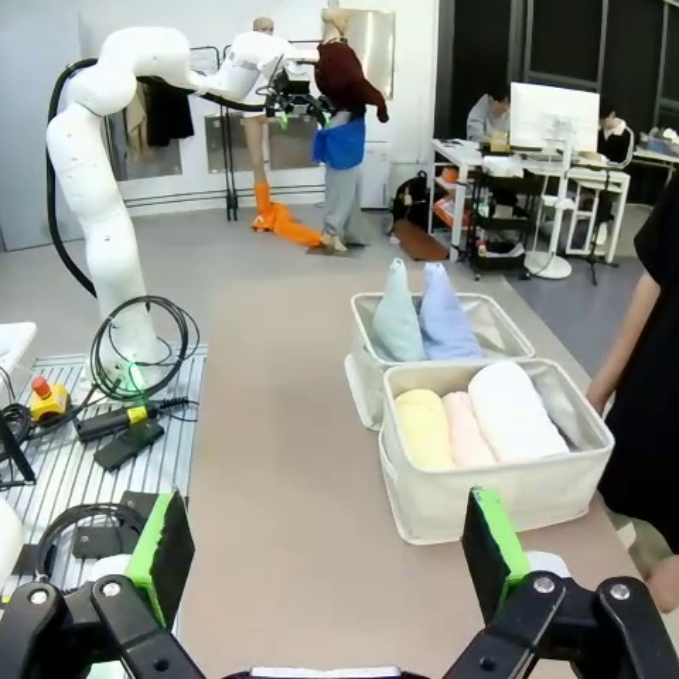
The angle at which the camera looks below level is 33°.
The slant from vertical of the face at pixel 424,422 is 82°.
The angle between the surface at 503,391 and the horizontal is 15°.
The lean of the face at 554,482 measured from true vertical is 3°.
